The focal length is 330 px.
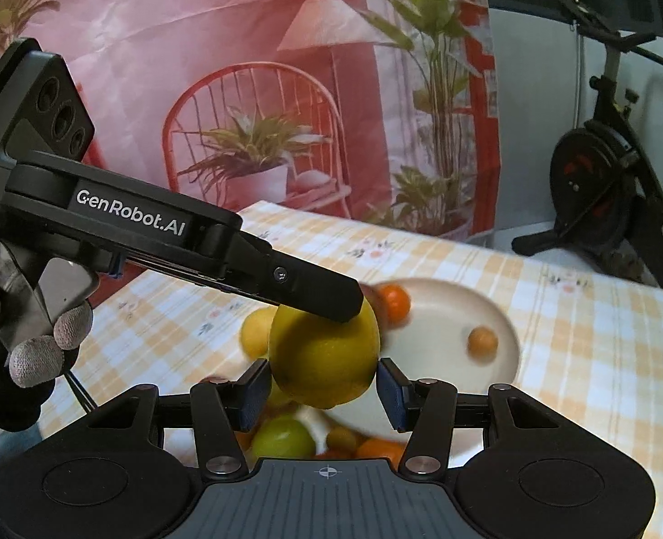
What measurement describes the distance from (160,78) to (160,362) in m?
0.572

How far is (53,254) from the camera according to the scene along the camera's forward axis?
4.12 inches

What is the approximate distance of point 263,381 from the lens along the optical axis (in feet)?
0.387

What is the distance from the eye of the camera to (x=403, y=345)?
0.320m

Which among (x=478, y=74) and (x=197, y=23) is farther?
(x=478, y=74)

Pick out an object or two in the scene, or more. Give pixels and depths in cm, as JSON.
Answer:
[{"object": "green apple", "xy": [284, 437], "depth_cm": 21.5}]

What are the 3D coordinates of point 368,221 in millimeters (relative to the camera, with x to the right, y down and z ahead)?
(100, -129, 903)

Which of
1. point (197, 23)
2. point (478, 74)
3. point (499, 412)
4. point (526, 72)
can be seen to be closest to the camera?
point (499, 412)

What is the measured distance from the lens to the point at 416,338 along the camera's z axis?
32.4 centimetres

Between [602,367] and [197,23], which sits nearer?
[602,367]

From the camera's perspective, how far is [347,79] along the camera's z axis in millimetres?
696

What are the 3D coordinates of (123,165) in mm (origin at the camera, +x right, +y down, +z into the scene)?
(-454, -235, 618)

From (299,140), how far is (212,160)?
0.201 metres

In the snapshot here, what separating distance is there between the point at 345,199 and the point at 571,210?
0.974 metres

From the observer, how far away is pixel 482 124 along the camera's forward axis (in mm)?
849

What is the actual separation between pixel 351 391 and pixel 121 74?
752 mm

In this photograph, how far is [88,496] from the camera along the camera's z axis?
0.122ft

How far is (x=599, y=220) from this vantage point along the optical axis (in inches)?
37.81
